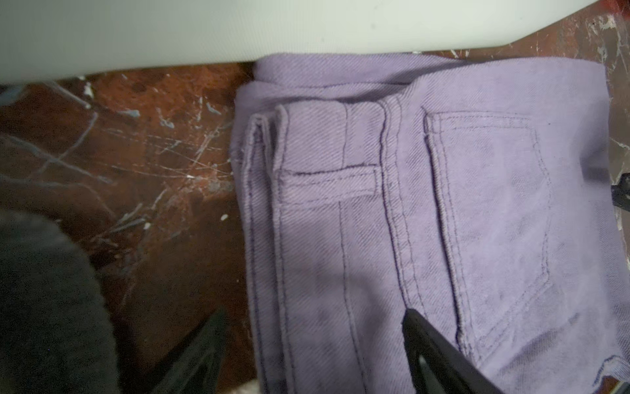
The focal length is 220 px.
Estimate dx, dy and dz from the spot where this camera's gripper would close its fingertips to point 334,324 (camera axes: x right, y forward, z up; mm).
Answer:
(9, 1, 0)

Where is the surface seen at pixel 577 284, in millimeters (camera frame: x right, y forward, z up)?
(207, 174, -65)

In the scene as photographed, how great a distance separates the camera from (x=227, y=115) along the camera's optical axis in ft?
0.358

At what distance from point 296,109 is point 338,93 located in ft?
0.103

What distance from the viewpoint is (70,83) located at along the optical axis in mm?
89

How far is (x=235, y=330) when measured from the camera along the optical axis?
0.105 metres

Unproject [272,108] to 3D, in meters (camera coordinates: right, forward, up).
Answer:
(-0.017, 0.090, 0.033)

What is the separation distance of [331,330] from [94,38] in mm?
123

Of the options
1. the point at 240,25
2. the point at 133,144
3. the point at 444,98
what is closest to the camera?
the point at 240,25

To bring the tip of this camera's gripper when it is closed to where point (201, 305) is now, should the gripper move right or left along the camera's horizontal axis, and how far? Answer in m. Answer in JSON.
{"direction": "left", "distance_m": 0.050}

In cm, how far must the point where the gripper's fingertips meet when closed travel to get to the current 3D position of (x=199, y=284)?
5.3

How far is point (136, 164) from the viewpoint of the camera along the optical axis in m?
0.095

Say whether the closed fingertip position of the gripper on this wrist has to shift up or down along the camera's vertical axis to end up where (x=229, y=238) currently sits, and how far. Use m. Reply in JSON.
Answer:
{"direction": "up", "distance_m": 0.032}

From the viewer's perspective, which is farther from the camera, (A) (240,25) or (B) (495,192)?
(B) (495,192)

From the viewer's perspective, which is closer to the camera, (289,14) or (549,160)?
(289,14)

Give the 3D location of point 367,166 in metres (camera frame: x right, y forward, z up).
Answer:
(0.025, 0.104, 0.013)

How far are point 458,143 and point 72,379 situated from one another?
19.7 cm

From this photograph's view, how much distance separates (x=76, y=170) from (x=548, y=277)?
0.282 metres

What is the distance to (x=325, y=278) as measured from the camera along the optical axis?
0.312ft

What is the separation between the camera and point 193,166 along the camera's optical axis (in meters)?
0.103

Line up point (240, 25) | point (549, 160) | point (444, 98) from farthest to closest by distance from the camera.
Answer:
point (549, 160), point (444, 98), point (240, 25)

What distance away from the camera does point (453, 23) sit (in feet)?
0.341

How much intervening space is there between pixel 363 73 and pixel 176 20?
0.079 m

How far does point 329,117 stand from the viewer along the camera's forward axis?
0.290 feet

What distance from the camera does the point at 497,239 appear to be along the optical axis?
0.455 feet

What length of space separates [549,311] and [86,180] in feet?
0.898

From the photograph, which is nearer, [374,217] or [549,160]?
[374,217]
